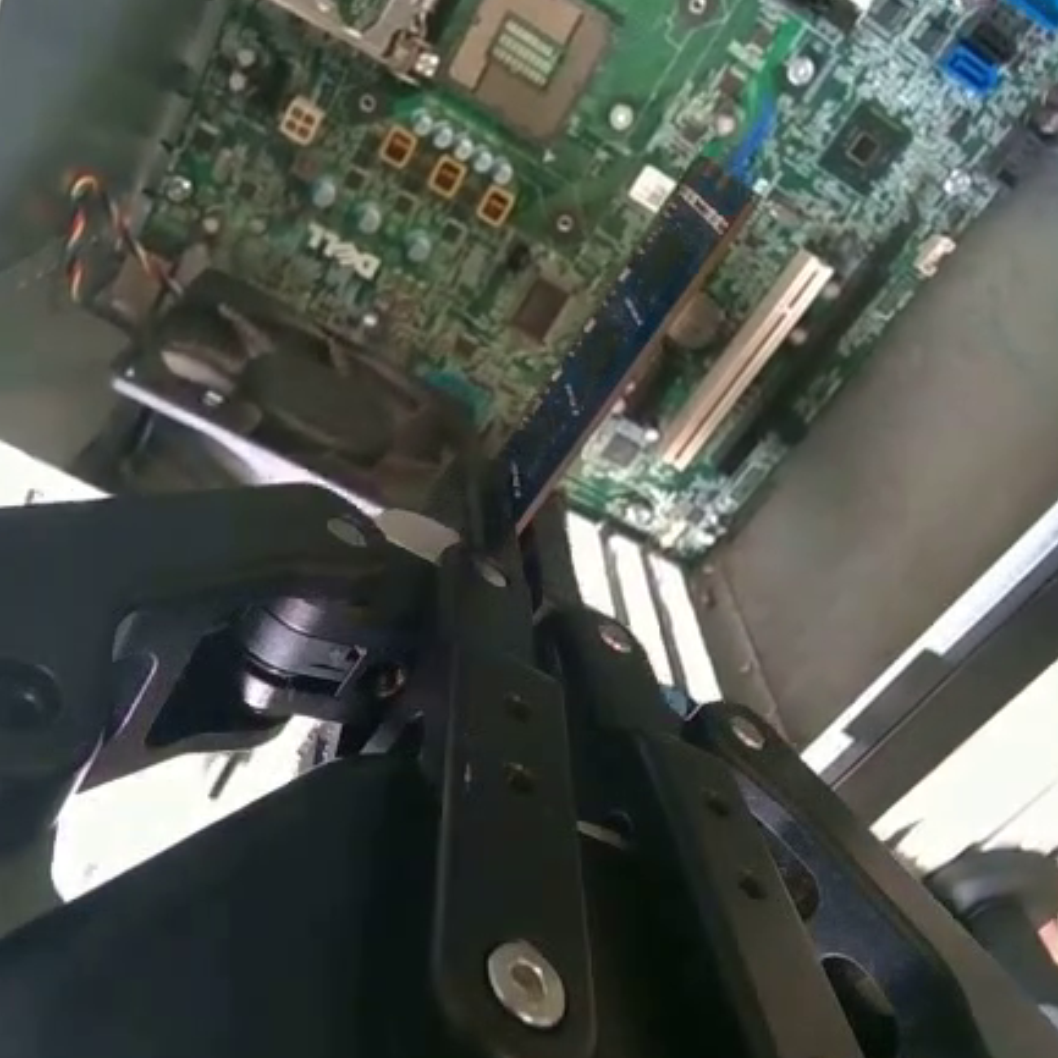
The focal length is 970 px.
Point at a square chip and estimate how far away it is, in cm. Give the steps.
Position in the image: (526, 57)
Opposite edges: (473, 22), (588, 81)
Span in the image = √((588 - 473)² + (81 - 22)²) = 129 px
Actual span ≈ 4.0 cm
Distance = focal length × actual span / span in the image = 970 × 4.0 / 129 = 30.1 cm
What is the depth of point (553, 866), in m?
0.074
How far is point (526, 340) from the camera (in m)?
0.347
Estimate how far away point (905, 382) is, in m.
0.324
